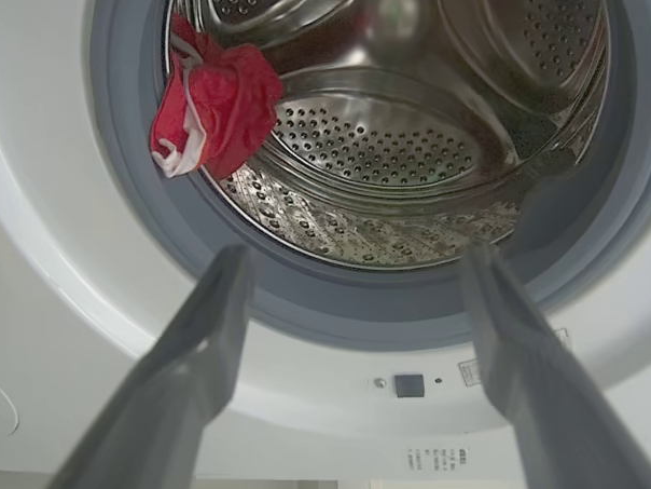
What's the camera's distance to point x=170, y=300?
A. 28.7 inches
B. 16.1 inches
B
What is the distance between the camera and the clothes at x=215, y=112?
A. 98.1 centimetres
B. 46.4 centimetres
B
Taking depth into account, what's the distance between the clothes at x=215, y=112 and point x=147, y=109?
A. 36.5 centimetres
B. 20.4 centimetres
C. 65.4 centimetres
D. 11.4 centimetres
D
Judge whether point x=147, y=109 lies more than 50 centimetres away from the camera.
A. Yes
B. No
B
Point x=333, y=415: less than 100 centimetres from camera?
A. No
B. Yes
B
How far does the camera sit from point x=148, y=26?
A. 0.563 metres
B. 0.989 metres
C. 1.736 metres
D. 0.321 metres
D
